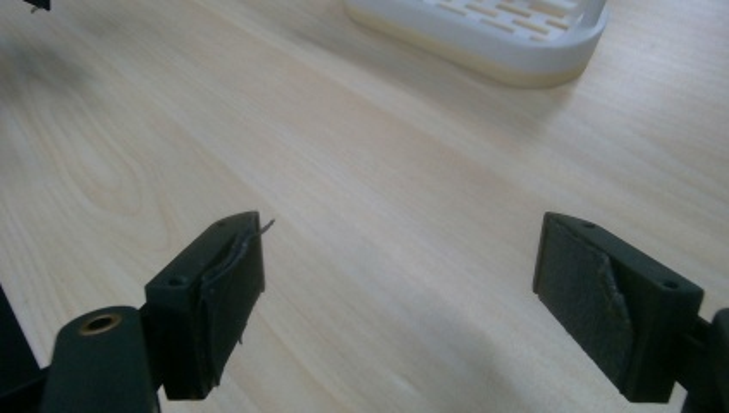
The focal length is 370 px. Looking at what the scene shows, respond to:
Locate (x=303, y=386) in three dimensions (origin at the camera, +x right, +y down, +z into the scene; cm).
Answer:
(-2.2, 6.5, 13.6)

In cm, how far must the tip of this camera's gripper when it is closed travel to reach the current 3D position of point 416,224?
5.5

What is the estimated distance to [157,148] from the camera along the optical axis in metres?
0.207

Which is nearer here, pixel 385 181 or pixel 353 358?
pixel 353 358

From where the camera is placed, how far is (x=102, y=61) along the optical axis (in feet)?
0.844

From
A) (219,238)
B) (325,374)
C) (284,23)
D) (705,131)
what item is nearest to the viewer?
(219,238)

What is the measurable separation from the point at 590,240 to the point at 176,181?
0.610 ft

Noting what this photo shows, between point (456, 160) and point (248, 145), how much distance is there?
10.9cm

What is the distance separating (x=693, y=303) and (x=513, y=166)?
0.119 metres

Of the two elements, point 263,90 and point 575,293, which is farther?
point 263,90

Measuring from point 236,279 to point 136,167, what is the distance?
0.528 feet

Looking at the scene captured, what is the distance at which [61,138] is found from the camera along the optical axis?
219mm

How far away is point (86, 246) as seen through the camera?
0.581 feet

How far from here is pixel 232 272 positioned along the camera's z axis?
75 millimetres

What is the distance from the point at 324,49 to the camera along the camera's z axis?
0.781 feet

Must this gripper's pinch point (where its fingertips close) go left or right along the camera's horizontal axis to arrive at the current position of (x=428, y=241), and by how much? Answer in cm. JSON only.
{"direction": "right", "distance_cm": 1.9}

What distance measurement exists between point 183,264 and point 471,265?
115mm

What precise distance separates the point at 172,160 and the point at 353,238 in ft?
0.367

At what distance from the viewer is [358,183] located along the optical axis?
0.180 metres

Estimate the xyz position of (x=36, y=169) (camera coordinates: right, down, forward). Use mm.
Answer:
(-183, -21, 207)

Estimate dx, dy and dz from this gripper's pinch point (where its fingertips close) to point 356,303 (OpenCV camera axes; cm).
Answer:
(-1.2, 3.0, 3.8)

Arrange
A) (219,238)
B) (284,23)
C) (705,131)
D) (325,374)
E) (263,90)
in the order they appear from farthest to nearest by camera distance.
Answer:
(284,23)
(263,90)
(705,131)
(325,374)
(219,238)

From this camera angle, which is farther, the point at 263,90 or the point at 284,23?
the point at 284,23

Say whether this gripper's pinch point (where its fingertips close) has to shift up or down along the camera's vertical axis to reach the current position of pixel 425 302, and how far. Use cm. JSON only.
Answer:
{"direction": "down", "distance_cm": 2.9}

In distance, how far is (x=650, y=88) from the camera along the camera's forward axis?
191mm

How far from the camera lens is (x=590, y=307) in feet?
0.260

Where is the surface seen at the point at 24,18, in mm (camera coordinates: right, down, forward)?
(-270, -152, 298)
